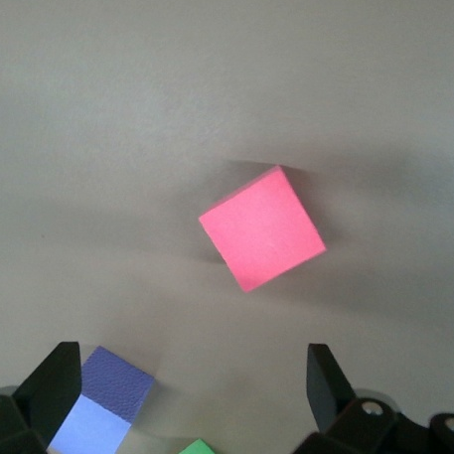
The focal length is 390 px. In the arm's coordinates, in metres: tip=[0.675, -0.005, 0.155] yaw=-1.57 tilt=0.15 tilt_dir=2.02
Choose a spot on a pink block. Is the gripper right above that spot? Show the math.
Pink block: at (259, 227)
Spot straight below the gripper: (230, 266)
Error right in the picture ≈ 0.025 m
Error up in the picture ≈ 0.043 m
Picture right, in the arm's axes = (cos(yaw), sin(yaw)) = (cos(-1.57), sin(-1.57)) = (0.001, -1.000)
Picture up, in the arm's axes = (-sin(yaw), cos(yaw)) = (1.000, 0.001)
Move = error right · picture right + error up · picture up = 0.025 · (0.001, -1.000) + 0.043 · (1.000, 0.001) = (0.043, -0.025) m
Goal = tip + move = (0.675, -0.005) + (0.043, -0.025) = (0.718, -0.030) m
Distance to move = √(0.043² + (-0.025)²) = 0.050 m
Lined up (within 0.02 m)? 0.050 ≥ 0.02, so no
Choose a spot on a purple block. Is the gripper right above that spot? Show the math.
Purple block: at (113, 383)
Spot straight below the gripper: (230, 266)
Error right in the picture ≈ -0.097 m
Error up in the picture ≈ -0.095 m
Picture right, in the arm's axes = (cos(yaw), sin(yaw)) = (cos(-1.57), sin(-1.57)) = (0.001, -1.000)
Picture up, in the arm's axes = (-sin(yaw), cos(yaw)) = (1.000, 0.001)
Move = error right · picture right + error up · picture up = -0.097 · (0.001, -1.000) + (-0.095) · (1.000, 0.001) = (-0.095, 0.097) m
Goal = tip + move = (0.675, -0.005) + (-0.095, 0.097) = (0.580, 0.092) m
Distance to move = √((-0.095)² + 0.097²) = 0.136 m
Lined up (within 0.02 m)? 0.136 ≥ 0.02, so no
